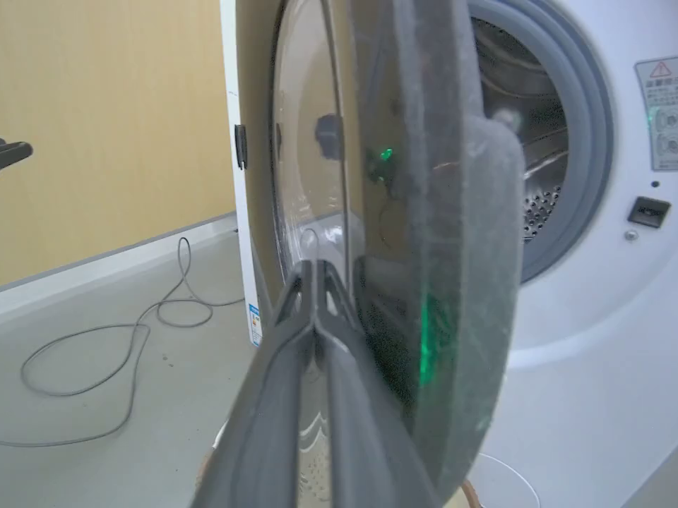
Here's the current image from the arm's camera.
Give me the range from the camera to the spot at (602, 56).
26.8 centimeters

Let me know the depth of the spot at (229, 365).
73.5 centimeters

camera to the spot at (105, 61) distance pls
83.6 centimeters

